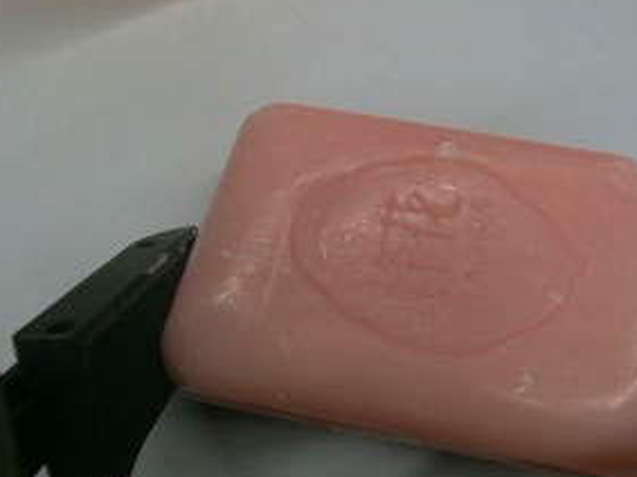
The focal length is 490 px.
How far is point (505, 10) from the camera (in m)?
0.14
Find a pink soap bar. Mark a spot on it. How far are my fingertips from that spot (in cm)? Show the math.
Where the fingertips would meet: at (413, 255), depth ≈ 11.4 cm
Pink soap bar: at (422, 300), depth ≈ 6.9 cm
Ahead = object depth - fingertip depth = 6.9 - 11.4 = -4.5 cm
Right of the fingertips ≈ -0.2 cm
Down from the fingertips ≈ 0.3 cm
Straight-line distance = √(ahead² + right² + down²) = √((-4.5)² + (-0.2)² + 0.3²) = 4.5 cm
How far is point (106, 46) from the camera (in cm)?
13.0
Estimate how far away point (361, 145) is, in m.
0.08
